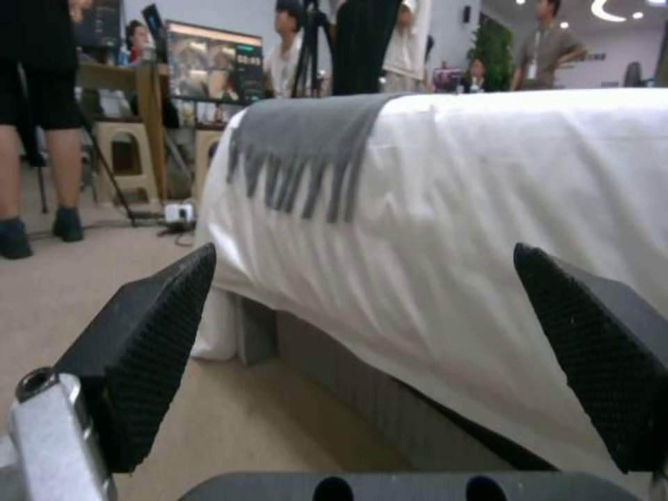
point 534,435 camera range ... 14.6 in
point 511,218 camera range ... 14.3 in
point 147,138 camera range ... 92.1 in
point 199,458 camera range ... 26.8 in
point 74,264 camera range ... 55.5 in
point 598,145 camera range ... 12.5 in
